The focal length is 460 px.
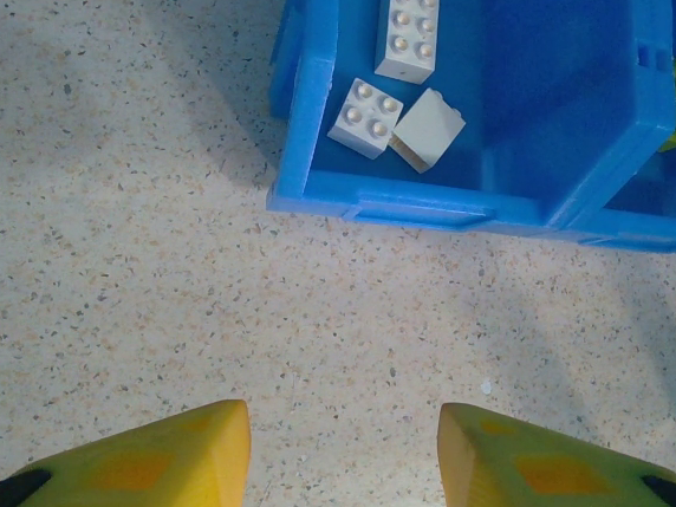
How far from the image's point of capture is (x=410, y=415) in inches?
10.55

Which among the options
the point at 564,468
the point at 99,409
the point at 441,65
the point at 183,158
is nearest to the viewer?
the point at 564,468

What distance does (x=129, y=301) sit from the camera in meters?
0.23

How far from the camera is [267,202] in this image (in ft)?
0.78

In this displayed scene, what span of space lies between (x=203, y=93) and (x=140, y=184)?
2.45 inches

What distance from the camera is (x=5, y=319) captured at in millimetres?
218

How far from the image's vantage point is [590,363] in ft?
1.01

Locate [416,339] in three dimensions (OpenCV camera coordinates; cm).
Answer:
(4.7, 5.1, 27.4)

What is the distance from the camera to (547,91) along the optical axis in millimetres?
243

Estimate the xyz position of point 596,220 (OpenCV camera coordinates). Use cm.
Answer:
(14.1, -1.8, 25.0)

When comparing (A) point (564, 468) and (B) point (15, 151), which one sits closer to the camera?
(A) point (564, 468)

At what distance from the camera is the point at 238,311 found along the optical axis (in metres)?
0.25

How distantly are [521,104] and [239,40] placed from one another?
0.17m

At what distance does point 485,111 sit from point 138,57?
0.686 ft

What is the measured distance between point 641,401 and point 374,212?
9.52 inches

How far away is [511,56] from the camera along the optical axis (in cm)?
27.7

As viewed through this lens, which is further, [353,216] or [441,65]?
[441,65]

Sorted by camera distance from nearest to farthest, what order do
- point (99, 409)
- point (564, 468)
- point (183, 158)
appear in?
point (564, 468) < point (99, 409) < point (183, 158)

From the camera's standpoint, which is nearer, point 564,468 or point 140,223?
point 564,468

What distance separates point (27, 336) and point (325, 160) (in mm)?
178

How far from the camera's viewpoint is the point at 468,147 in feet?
0.97

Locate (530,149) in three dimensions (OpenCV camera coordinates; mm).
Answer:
(105, -57, 251)

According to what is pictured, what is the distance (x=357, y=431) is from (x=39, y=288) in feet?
0.60
